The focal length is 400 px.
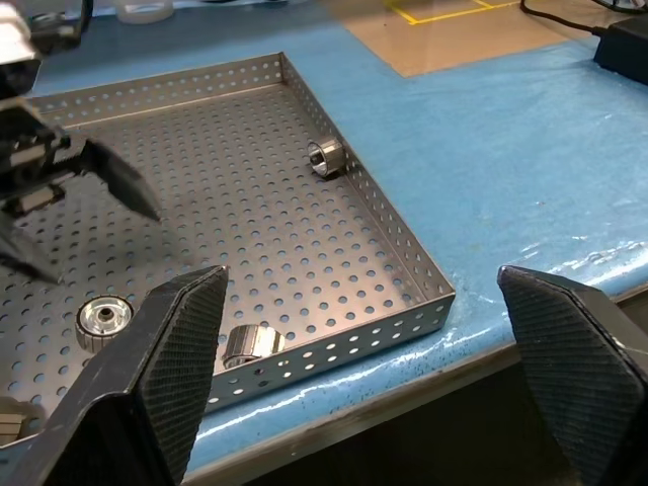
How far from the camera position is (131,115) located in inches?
18.19

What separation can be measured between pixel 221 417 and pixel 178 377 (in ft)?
0.580

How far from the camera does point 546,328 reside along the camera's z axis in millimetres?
82

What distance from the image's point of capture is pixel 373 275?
0.298m

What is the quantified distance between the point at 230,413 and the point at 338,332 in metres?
0.080

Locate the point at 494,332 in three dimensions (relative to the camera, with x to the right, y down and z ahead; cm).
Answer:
(11.5, 5.5, 25.6)

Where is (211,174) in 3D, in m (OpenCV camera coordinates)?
(-0.102, -0.070, 0.383)

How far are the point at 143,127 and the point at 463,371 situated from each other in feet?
1.340

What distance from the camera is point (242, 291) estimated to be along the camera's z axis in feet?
0.951

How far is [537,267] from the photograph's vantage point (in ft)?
0.963

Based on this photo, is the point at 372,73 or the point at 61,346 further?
the point at 372,73

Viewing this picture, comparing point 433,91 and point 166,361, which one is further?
point 433,91

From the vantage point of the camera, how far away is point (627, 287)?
11.30 inches

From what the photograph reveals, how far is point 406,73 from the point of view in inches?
20.01

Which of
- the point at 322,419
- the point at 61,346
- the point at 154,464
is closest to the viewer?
the point at 154,464

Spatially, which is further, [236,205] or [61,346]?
[236,205]

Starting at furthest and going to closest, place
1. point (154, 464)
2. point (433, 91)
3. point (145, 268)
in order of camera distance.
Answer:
point (433, 91)
point (145, 268)
point (154, 464)

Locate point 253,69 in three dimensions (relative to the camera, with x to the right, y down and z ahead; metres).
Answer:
(-0.077, -0.215, 0.477)

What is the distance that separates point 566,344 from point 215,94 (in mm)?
487

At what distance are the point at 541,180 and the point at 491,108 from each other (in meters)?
0.131

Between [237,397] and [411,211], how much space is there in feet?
0.668

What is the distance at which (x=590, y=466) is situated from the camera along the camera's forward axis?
2.66 inches

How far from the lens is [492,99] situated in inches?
18.21
